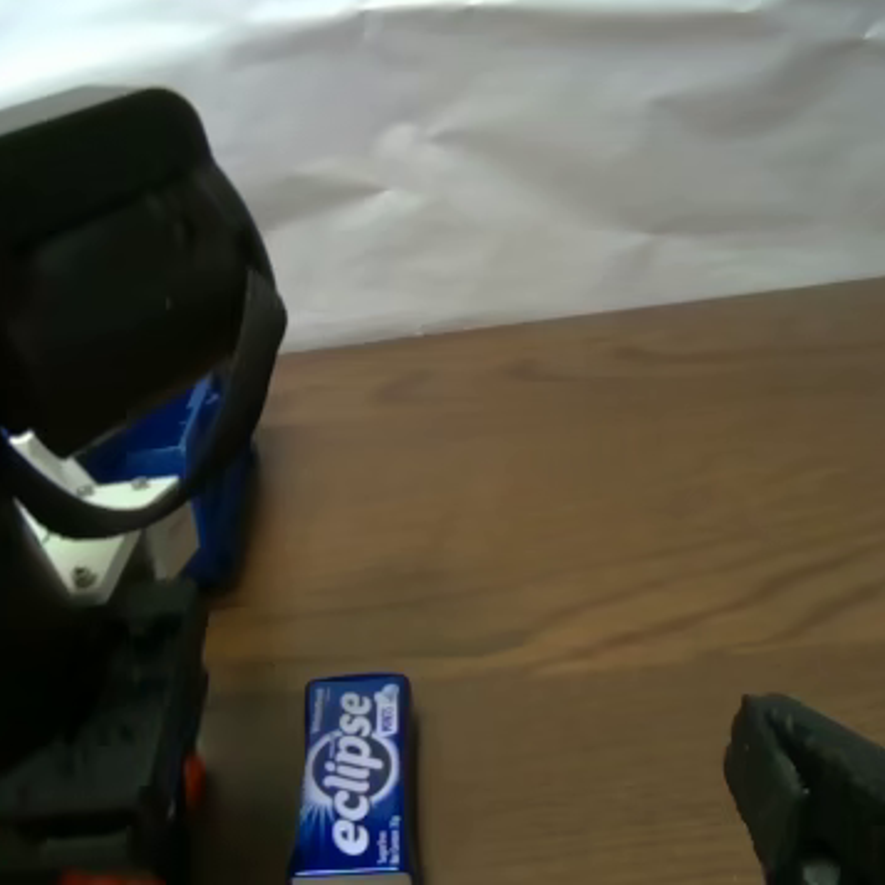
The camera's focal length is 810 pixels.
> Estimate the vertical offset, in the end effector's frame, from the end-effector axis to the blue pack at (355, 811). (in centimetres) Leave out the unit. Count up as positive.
-14.0
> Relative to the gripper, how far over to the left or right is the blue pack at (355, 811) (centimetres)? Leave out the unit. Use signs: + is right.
-0.3
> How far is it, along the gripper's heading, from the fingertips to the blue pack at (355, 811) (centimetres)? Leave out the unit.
9.1
